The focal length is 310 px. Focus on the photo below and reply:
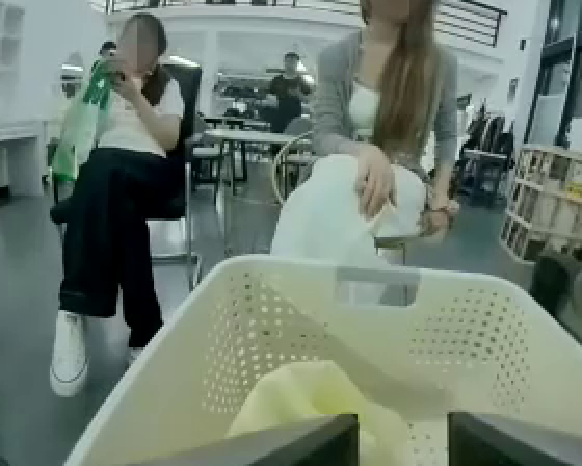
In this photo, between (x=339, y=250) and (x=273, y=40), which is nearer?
(x=339, y=250)

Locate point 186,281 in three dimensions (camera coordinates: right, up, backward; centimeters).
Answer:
(-50.1, -22.3, -153.6)

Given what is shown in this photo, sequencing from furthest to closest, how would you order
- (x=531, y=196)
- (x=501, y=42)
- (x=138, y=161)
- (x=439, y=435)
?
1. (x=501, y=42)
2. (x=531, y=196)
3. (x=138, y=161)
4. (x=439, y=435)

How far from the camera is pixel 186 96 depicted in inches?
54.59

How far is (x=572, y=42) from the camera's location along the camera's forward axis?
105.11 inches

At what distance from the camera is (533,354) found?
0.579 feet

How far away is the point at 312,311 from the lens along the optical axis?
0.259 m

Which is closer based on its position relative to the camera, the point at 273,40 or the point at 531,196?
the point at 531,196

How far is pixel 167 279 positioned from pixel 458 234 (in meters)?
2.258

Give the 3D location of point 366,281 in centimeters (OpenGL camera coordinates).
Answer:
(6.1, -4.0, -25.0)

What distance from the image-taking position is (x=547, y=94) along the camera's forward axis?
3.336 metres

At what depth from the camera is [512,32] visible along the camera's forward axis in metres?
3.830

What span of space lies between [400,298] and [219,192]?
10.252 feet

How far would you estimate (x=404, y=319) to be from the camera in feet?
0.824

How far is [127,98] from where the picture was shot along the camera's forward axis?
105.6cm

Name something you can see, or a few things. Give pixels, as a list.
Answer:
- pale towel [325,398]

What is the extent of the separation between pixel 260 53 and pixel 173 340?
5992mm

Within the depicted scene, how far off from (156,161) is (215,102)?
500.2cm
